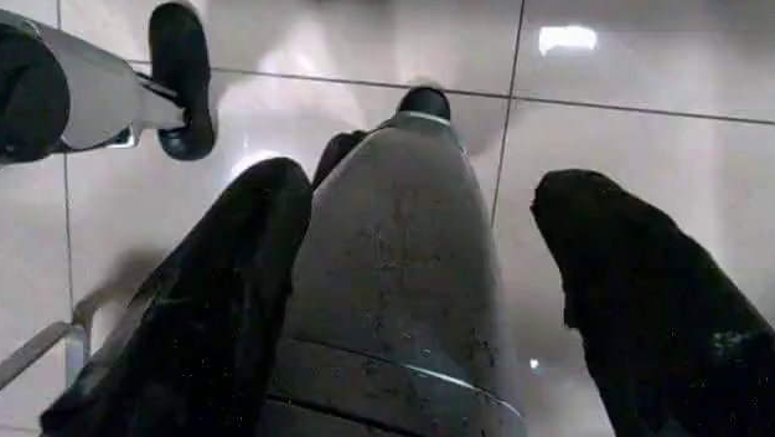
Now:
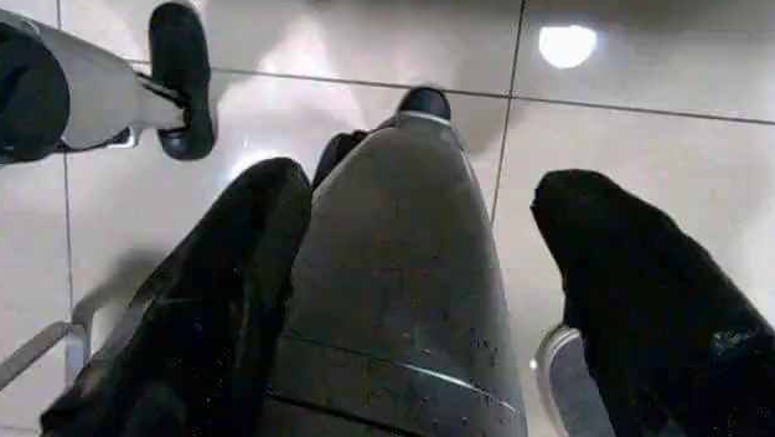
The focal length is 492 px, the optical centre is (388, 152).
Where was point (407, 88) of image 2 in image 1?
[407, 88]
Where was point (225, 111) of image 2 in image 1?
[225, 111]
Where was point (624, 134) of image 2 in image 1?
[624, 135]
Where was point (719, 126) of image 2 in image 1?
[720, 126]
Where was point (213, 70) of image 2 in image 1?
[214, 70]
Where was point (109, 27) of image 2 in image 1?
[109, 27]
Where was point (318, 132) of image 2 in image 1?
[318, 132]
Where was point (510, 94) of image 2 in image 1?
[510, 95]
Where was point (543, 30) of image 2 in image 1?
[543, 30]
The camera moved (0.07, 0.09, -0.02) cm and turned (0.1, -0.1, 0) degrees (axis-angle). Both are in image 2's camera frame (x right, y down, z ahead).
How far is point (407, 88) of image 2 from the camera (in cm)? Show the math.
Match in image 1: (407, 88)
Lens distortion: small
Without the rotation = (407, 88) rotated by (-0.1, 0.1, 0) degrees = (408, 89)
Parallax in x = 408 - 407 = 1 px, too small to triangulate
Depth ≈ 45.8 cm
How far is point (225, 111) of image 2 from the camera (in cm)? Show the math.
Match in image 1: (225, 111)
Lens distortion: small
Without the rotation = (225, 111) rotated by (-0.1, 0.1, 0) degrees = (226, 112)
Parallax in x = 226 - 225 = 1 px, too small to triangulate
Depth ≈ 48.6 cm
